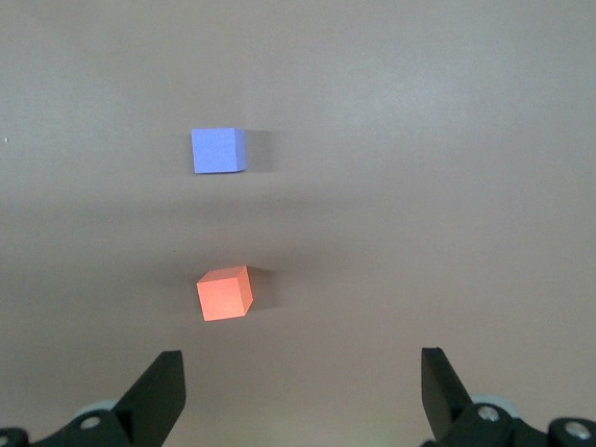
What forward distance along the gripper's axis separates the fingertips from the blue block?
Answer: 16.0 in.
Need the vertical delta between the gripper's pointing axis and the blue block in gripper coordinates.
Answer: 3.8 in up.
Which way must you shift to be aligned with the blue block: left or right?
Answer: Left.
